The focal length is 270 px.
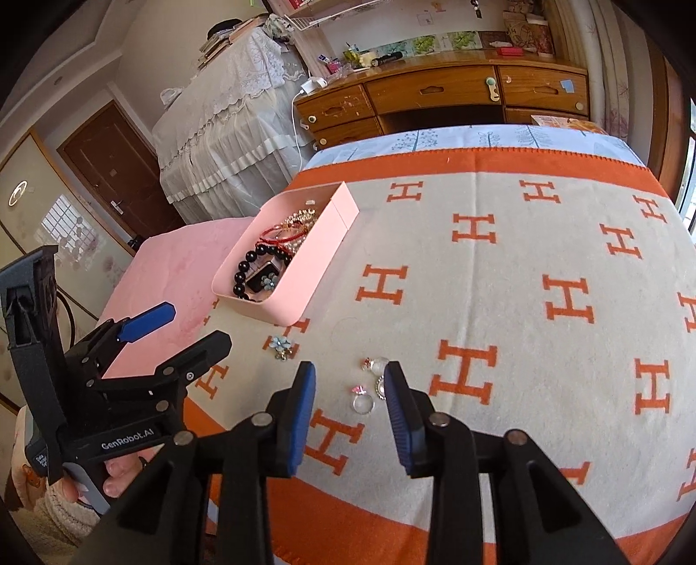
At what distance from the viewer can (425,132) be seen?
0.412m

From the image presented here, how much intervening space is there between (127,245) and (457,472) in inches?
109.08

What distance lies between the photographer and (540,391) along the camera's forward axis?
0.464 feet

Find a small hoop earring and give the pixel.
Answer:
(373, 363)

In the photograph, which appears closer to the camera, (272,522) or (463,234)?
(272,522)

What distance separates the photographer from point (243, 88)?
0.918 m

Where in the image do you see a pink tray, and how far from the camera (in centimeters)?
[305, 278], 26.7 centimeters

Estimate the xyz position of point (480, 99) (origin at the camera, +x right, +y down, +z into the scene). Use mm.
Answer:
(455, -689, 638)

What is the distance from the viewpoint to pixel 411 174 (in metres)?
0.338

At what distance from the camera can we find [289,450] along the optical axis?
6.6cm

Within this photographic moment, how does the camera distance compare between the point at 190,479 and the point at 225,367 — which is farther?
the point at 225,367

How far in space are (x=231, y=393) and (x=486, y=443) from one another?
0.256 meters

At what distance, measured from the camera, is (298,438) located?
0.245 feet

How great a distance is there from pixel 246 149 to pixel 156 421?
1.392 meters

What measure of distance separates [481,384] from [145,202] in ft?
11.287

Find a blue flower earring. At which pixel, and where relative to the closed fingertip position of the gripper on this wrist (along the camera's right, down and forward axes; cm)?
(282, 346), offset (-6.5, 0.8, 11.9)

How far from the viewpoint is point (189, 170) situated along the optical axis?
54.91 inches

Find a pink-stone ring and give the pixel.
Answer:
(362, 401)

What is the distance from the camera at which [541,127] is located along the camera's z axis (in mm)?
302

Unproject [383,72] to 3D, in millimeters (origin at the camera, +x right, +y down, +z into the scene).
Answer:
(128, -830, 701)

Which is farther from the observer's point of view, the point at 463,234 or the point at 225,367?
the point at 225,367
